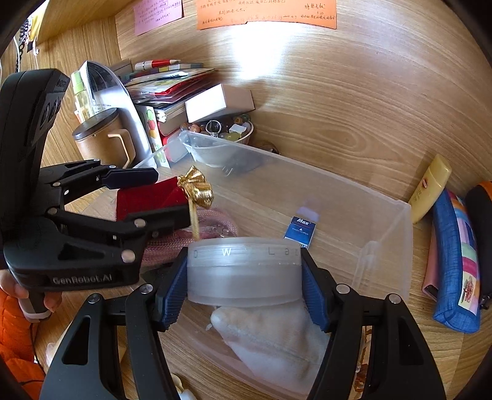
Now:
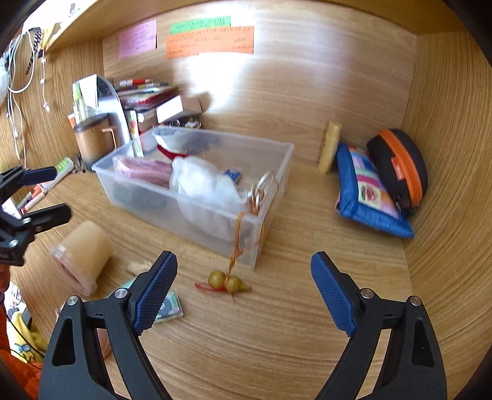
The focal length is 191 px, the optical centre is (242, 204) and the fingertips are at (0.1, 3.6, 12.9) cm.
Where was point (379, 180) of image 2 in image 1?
[477, 262]
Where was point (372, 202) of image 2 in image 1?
[467, 302]
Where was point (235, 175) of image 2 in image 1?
[307, 230]
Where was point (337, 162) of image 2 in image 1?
[435, 215]
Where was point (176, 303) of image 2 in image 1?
out of view
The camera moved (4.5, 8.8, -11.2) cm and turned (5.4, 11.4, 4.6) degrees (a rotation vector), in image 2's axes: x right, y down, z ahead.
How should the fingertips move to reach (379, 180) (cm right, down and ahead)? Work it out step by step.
Same point in image 1: (477, 262)
Lens distortion: too large to triangulate
Depth by eye ≈ 22.2 cm
Right of the camera ≈ 19.7 cm
Down from the camera ≈ -3.4 cm
From the fingertips = (right, down, depth) − fingertips = (19.7, -3.4, 22.2) − (0.1, 3.6, 12.9) = (19.6, -7.0, 9.3) cm
Between the fingers? no
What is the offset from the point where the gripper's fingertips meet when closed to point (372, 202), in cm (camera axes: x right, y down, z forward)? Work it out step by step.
Same point in image 1: (467, 302)
Lens distortion: too large to triangulate
Depth by eye ≈ 20.2 cm
Right of the camera ≈ 16.5 cm
Down from the camera ≈ -0.2 cm
From the fingertips = (right, down, depth) − fingertips = (16.5, -0.2, 20.2) − (0.1, 3.6, 12.9) = (16.4, -3.8, 7.3) cm
Between the fingers? no
